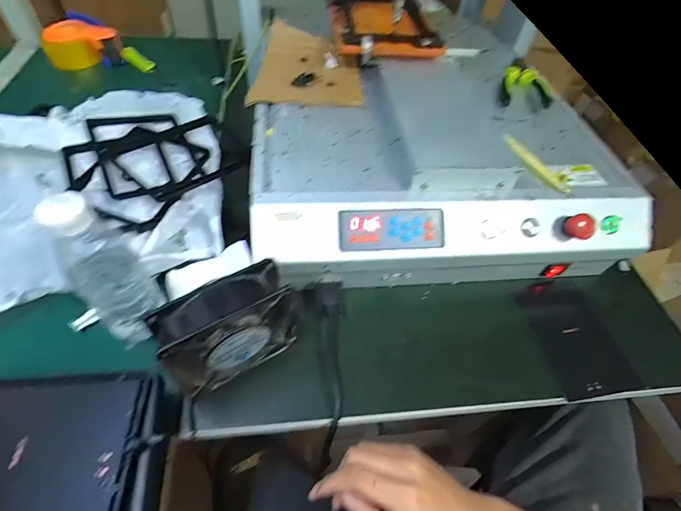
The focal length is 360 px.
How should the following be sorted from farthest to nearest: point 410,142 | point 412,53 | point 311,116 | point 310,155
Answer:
1. point 410,142
2. point 412,53
3. point 311,116
4. point 310,155

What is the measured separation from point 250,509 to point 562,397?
432 mm

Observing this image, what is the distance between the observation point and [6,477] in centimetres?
27.5

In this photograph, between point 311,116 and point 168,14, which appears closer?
point 311,116

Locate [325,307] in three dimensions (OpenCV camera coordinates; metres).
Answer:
(-0.017, 0.058, 0.406)

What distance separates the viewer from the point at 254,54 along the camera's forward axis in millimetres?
594

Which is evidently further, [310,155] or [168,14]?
[168,14]

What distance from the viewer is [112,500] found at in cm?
26.4

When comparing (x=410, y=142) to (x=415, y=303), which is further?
(x=410, y=142)

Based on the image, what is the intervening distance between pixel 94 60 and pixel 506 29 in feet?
2.62

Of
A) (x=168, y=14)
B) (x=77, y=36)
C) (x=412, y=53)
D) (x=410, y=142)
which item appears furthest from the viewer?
(x=168, y=14)

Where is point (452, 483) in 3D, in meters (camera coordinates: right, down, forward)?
(0.097, 0.196, 0.311)

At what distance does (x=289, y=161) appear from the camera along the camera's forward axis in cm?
41.0

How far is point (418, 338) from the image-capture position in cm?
43.4

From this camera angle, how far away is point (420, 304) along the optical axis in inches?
17.59

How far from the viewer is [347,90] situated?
49.8 centimetres

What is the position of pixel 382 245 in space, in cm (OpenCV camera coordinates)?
(4.4, -1.1, 38.5)

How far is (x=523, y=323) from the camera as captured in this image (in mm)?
450

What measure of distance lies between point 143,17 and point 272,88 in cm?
178.3

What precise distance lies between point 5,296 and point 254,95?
370 mm

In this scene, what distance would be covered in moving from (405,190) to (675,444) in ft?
2.61

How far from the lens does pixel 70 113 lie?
0.49m

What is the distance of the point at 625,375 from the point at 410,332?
231mm
